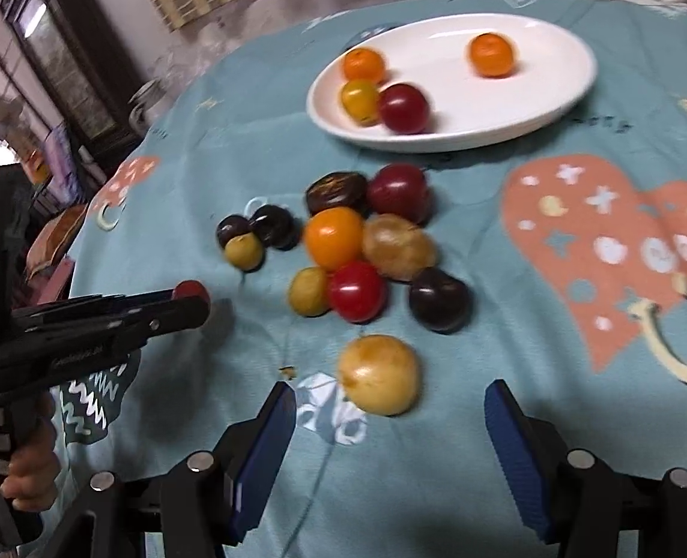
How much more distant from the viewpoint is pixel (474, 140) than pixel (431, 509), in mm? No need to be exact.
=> 77 mm.
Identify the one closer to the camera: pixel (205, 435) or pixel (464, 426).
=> Pixel (464, 426).
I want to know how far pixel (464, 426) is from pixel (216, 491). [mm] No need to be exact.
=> 116 mm.
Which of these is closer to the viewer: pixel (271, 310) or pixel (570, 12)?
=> Pixel (271, 310).
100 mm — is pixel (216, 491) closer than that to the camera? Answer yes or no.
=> Yes.
